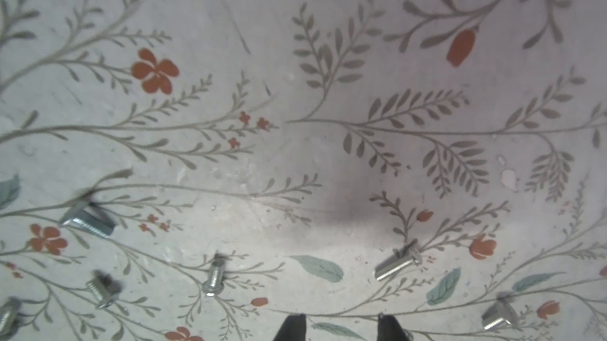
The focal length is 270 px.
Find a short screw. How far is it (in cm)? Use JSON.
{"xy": [100, 293], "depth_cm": 12.0}
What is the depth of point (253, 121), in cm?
9.6
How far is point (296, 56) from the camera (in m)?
0.09
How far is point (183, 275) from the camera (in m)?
0.12
